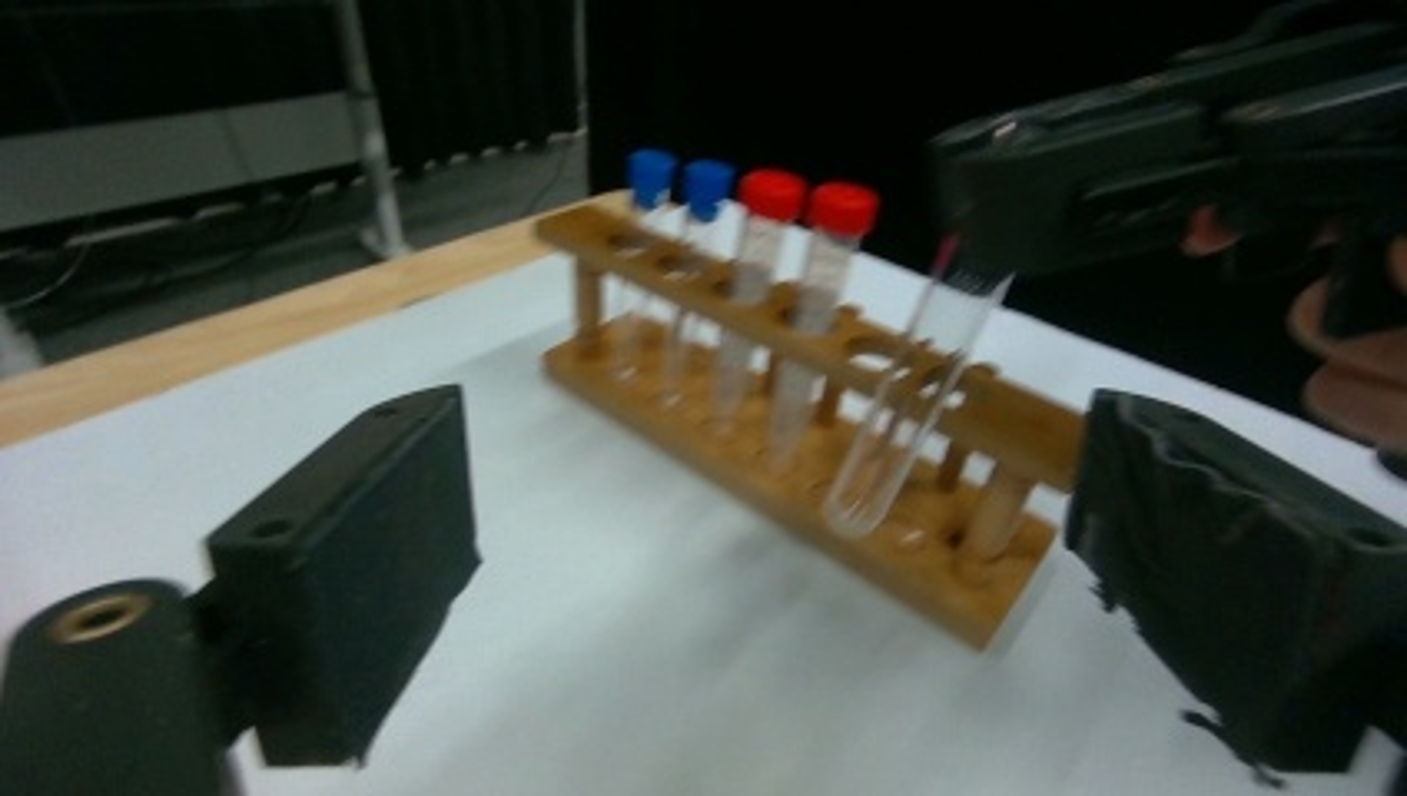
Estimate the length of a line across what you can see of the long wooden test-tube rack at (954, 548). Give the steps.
Real span ≈ 23.4 cm
Edge pixels: (574, 266), (1049, 543)
Apparent span = √((1049 - 574)² + (543 - 266)²) = 550 px
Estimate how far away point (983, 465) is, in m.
0.335
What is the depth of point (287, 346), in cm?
41.2
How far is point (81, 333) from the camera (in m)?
1.421
